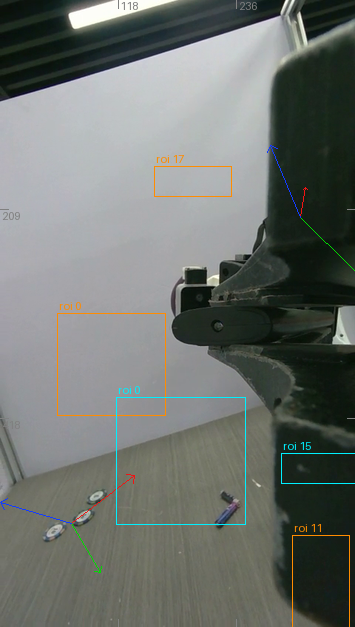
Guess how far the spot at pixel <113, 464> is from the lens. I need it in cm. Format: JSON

{"value_cm": 74.2}

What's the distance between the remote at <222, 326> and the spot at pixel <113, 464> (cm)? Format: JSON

{"value_cm": 73.6}

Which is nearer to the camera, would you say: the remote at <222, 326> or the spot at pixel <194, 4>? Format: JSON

{"value": "remote at <222, 326>"}

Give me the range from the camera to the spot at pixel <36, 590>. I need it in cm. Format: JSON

{"value_cm": 44.8}

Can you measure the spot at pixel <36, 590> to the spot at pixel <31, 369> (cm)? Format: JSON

{"value_cm": 48.6}

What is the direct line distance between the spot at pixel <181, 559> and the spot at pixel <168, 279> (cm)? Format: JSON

{"value_cm": 58.1}

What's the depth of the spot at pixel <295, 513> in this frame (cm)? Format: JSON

{"value_cm": 3.3}

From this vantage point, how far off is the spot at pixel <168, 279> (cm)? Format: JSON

{"value_cm": 82.7}

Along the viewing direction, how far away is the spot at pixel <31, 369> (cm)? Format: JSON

{"value_cm": 82.7}

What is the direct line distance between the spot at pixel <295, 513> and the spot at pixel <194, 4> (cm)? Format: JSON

{"value_cm": 303.4}

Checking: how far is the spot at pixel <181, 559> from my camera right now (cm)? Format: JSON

{"value_cm": 42.9}

